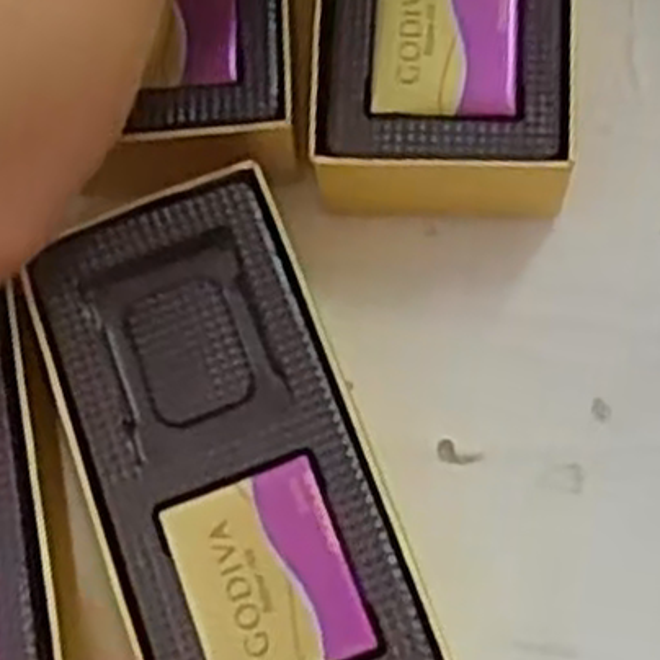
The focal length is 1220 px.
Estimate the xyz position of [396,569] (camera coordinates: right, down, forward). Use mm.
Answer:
(13, 46, 234)

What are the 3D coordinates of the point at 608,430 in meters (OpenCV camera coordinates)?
(0.061, 0.022, 0.268)

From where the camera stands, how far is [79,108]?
214 millimetres

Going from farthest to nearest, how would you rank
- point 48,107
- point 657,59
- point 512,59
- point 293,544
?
point 657,59, point 512,59, point 293,544, point 48,107

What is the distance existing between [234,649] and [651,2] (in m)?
0.186

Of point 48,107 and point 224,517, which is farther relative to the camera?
point 224,517

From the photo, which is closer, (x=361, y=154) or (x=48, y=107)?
(x=48, y=107)

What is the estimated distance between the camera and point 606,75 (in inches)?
11.52

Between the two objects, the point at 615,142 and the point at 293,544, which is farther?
the point at 615,142

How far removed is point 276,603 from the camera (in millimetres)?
232

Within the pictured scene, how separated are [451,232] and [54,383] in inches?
3.84

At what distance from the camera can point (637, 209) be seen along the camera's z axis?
28.2 centimetres

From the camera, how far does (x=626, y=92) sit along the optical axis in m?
0.289

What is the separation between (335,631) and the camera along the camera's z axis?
0.230 meters

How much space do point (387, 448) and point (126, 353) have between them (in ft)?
0.199

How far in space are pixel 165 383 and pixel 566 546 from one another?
0.092 metres

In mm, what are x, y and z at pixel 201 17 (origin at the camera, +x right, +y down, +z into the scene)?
(-29, -70, 271)

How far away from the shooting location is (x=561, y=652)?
25.6cm

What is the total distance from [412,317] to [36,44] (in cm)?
10.8

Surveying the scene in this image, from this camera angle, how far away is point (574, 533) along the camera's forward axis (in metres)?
0.262

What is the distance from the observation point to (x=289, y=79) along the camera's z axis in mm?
259

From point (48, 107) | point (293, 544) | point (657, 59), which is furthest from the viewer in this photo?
point (657, 59)
